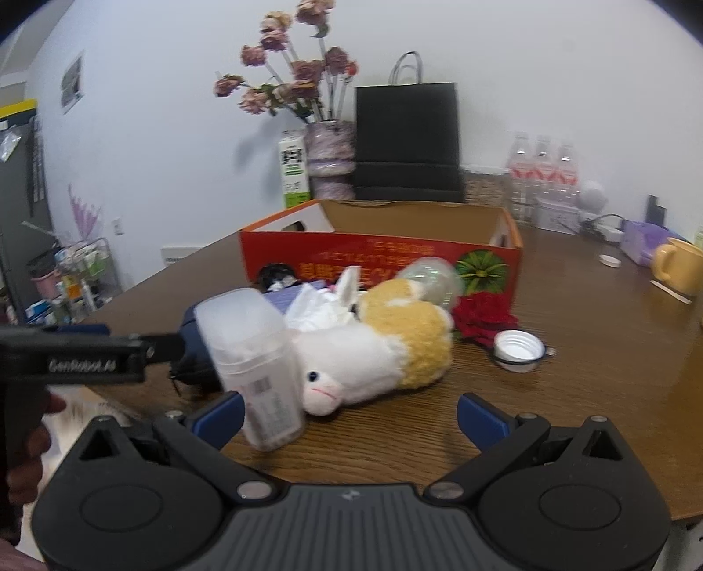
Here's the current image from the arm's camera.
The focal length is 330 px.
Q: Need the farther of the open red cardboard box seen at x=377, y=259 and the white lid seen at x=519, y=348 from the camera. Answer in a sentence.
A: The open red cardboard box is the farther one.
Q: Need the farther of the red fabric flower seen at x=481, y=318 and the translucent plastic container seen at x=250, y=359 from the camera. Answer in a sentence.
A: The red fabric flower is the farther one.
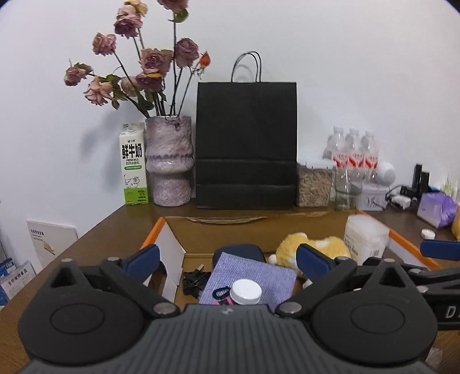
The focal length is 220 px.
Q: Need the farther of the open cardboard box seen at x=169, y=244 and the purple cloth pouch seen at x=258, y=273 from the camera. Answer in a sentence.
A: The open cardboard box is the farther one.
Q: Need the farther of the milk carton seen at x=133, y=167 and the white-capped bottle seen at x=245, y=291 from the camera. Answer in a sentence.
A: The milk carton is the farther one.
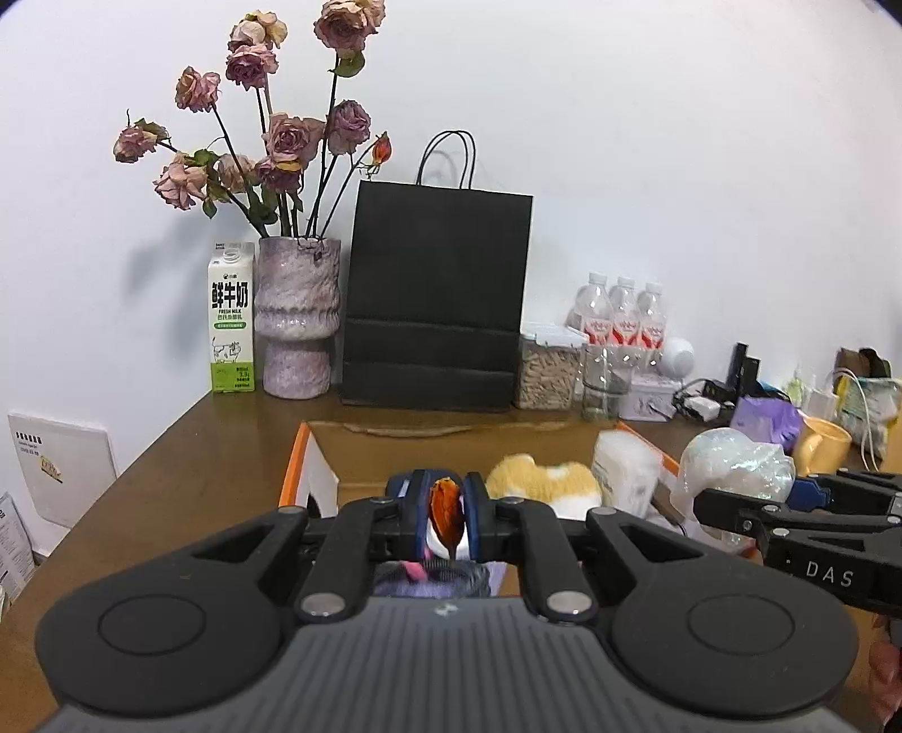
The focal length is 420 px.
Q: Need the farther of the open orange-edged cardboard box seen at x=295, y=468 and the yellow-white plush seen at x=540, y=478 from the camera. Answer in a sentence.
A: The yellow-white plush is the farther one.
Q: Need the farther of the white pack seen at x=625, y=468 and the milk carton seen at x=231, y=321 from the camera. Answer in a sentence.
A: The milk carton is the farther one.
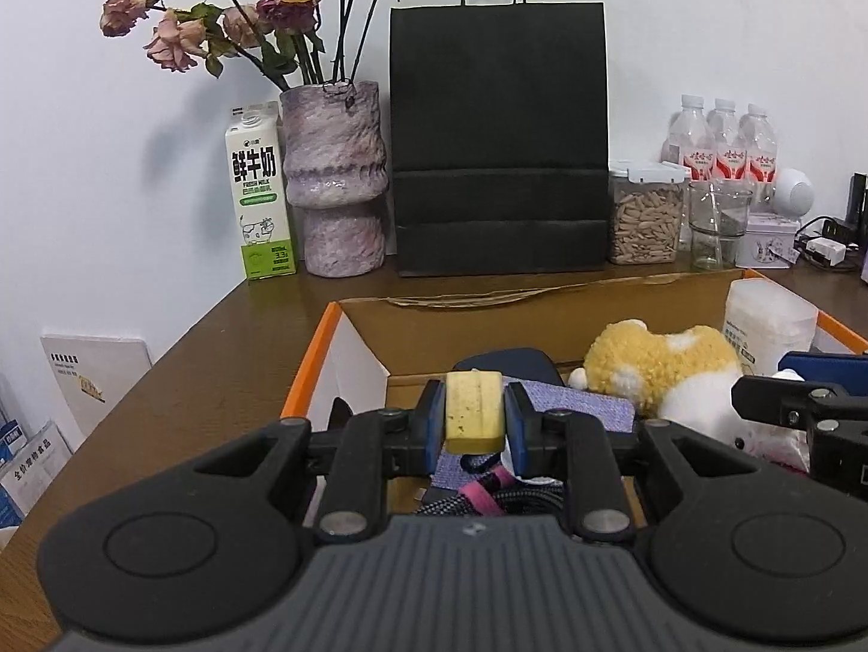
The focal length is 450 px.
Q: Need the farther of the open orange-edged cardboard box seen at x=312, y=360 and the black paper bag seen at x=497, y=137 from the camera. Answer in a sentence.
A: The black paper bag is the farther one.
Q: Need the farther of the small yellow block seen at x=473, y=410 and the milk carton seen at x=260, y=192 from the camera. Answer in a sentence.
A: The milk carton is the farther one.
